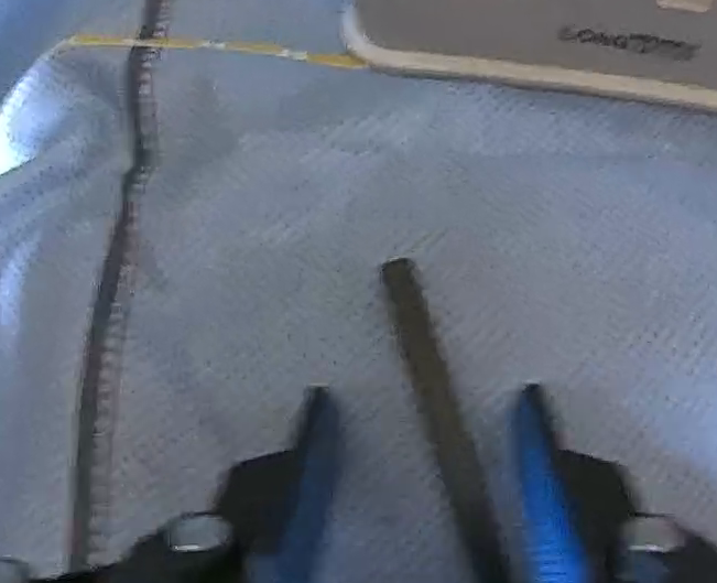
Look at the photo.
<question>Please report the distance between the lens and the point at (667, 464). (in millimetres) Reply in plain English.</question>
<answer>Relative to the camera, the point at (667, 464) sits at a depth of 86mm.</answer>
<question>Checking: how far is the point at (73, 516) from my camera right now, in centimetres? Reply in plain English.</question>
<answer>Along the camera's viewing axis, the point at (73, 516) is 9.1cm out.</answer>
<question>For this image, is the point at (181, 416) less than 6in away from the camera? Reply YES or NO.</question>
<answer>YES</answer>
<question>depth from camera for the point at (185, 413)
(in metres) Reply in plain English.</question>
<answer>The camera sees the point at (185, 413) at a depth of 0.098m.</answer>
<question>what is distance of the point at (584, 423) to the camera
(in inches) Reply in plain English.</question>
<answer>The camera is separated from the point at (584, 423) by 3.5in.</answer>
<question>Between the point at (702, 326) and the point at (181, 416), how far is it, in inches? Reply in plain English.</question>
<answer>The distance from the point at (181, 416) to the point at (702, 326) is 3.1in.</answer>
